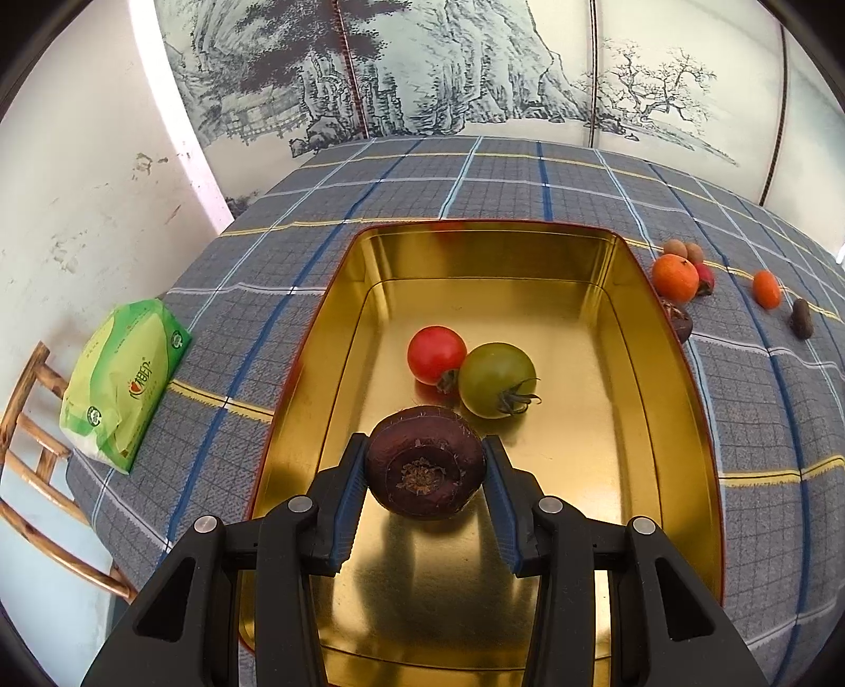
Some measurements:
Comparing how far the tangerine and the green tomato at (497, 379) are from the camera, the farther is the tangerine.
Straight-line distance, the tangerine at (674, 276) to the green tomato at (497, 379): 7 in.
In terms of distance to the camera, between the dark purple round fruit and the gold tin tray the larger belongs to the gold tin tray.
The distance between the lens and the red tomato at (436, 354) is 6 in.
